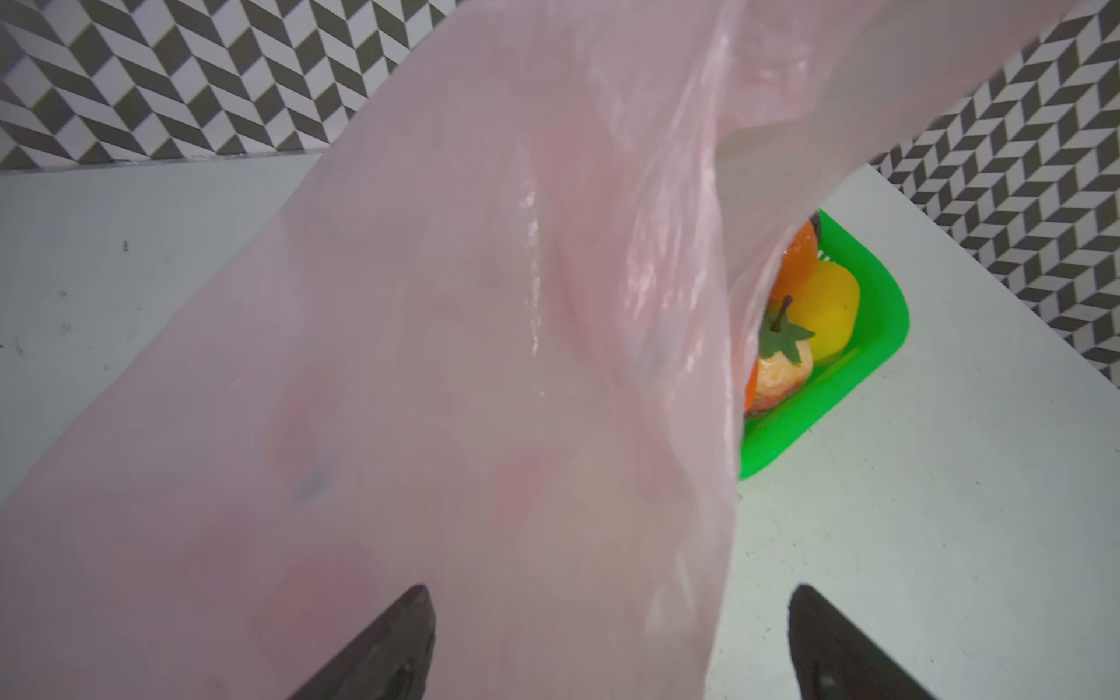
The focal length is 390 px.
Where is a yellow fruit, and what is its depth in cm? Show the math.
Pixel: (826, 304)
Opposite edges: (797, 295), (853, 329)
Size in pixels = √((853 − 797)² + (329 − 295)²) = 66 px
True size ≈ 4.2 cm
Distance = focal length × true size ÷ size in pixels = 390 × 4.2 ÷ 66 = 24.8 cm
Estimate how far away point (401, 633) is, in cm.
7.5
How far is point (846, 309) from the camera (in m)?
0.26
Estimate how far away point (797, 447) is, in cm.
32.8
